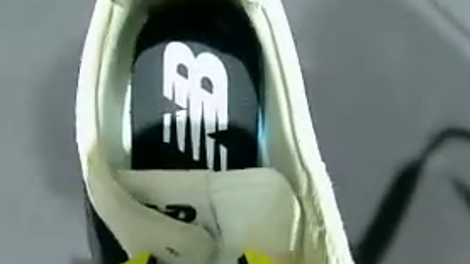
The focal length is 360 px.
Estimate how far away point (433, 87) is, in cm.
20.4
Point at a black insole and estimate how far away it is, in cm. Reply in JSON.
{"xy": [195, 82], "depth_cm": 15.5}
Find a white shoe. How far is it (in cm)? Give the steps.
Location: (260, 193)
Edges: (94, 208), (324, 171)
Apparent size = sqrt((324 - 94)^2 + (208 - 171)^2) = 233 px
Physical size: about 7.5 cm
Depth = focal length * physical size / apparent size = 360 * 7.5 / 233 = 11.6 cm
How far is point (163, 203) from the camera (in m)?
0.118
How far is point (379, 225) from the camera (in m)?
0.196
